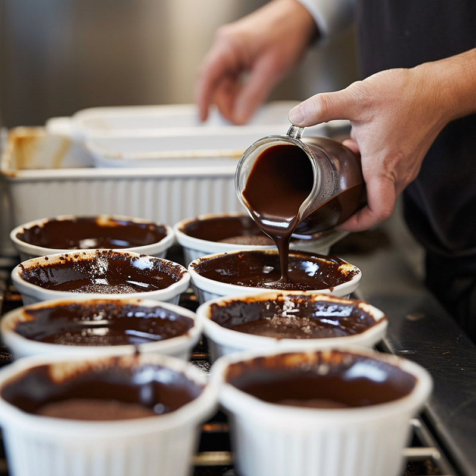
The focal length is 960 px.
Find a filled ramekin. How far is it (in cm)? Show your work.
Pixel: (289, 321)
Opposite edges: (202, 323), (387, 321)
Size in the image = √((387 − 202)² + (323 − 321)²) = 185 px
Physical size ≈ 9.6 cm
Depth = focal length × physical size / size in the image = 960 × 9.6 / 185 = 49.8 cm
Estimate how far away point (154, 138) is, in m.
0.765
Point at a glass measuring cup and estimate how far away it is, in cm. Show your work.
Pixel: (304, 174)
Opposite edges: (235, 178), (363, 187)
Size in the image = √((363 − 235)² + (187 − 178)²) = 128 px
Physical size ≈ 7.9 cm
Depth = focal length × physical size / size in the image = 960 × 7.9 / 128 = 59.2 cm
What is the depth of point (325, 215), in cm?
58.8
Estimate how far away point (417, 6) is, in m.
0.642
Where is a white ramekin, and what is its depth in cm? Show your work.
Pixel: (253, 341)
Opposite edges: (203, 326), (387, 323)
Size in the image = √((387 − 203)² + (326 − 323)²) = 184 px
Physical size ≈ 8.9 cm
Depth = focal length × physical size / size in the image = 960 × 8.9 / 184 = 46.4 cm
